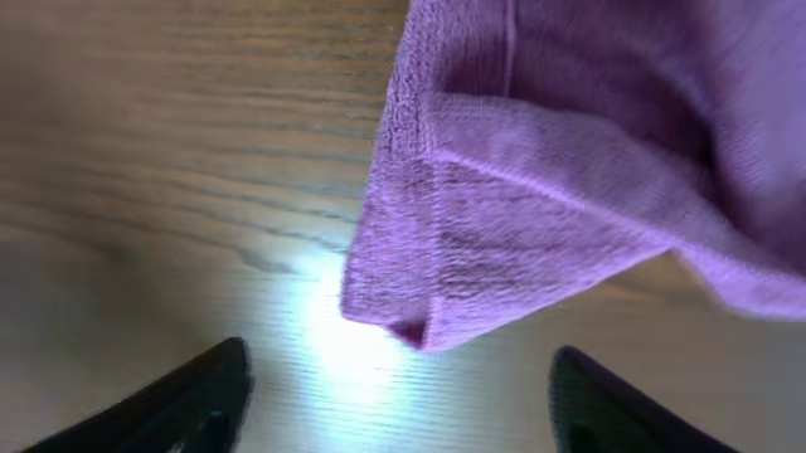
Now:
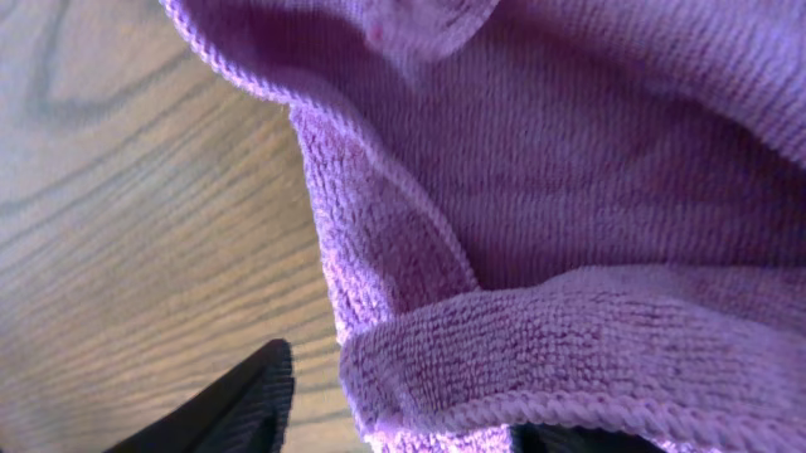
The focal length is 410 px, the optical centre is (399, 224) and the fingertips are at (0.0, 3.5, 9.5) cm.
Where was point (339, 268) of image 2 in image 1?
[426, 35]
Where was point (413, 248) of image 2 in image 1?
[484, 51]
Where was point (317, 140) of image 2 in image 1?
out of view
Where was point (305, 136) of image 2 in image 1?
out of view
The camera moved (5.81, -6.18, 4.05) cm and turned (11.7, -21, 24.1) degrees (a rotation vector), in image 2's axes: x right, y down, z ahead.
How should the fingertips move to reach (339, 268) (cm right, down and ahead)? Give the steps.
In image 1: (426, 35)
Lens distortion: small
Without the rotation = (426, 35) rotated by (-11.7, 21, -24.1) degrees = (511, 94)
Disparity in y = 94 - 268 = -174 px
Pixels from centre = 94 - 224 = -130 px
Depth = (focal length * move down - pixels from centre * move ahead) / disparity = (410 * (-6.18) - (-130) * 4.05) / (-174) = (-2533.8 - (-526.5)) / (-174) = -2007.3 / (-174) = 11.5 cm
Right of the camera = (x - centre x) * depth / focal length = (339 - 399) * 11.5 / 410 = -1.7 cm
Down from the camera = (y - centre y) * depth / focal length = (268 - 224) * 11.5 / 410 = 1.2 cm
Offset = (right, down, depth) - fingertips = (-1.7, 1.2, 11.5) - (0.0, 3.5, 9.5) = (-1.7, -2.3, 2.0) cm
Would the fingertips close on that exact spot? no
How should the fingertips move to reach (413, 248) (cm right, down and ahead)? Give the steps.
In image 1: (484, 51)
Lens distortion: small
Without the rotation = (484, 51) rotated by (-11.7, 21, -24.1) degrees = (574, 75)
Disparity in y = 75 - 248 = -173 px
Pixels from centre = 75 - 224 = -149 px
Depth = (focal length * move down - pixels from centre * move ahead) / disparity = (410 * (-6.18) - (-149) * 4.05) / (-173) = (-2533.8 - (-603.45)) / (-173) = -1930.35 / (-173) = 11.2 cm
Right of the camera = (x - centre x) * depth / focal length = (413 - 399) * 11.2 / 410 = 0.4 cm
Down from the camera = (y - centre y) * depth / focal length = (248 - 224) * 11.2 / 410 = 0.7 cm
Offset = (right, down, depth) - fingertips = (0.4, 0.7, 11.2) - (0.0, 3.5, 9.5) = (0.4, -2.8, 1.7) cm
Would the fingertips close on that exact spot? no
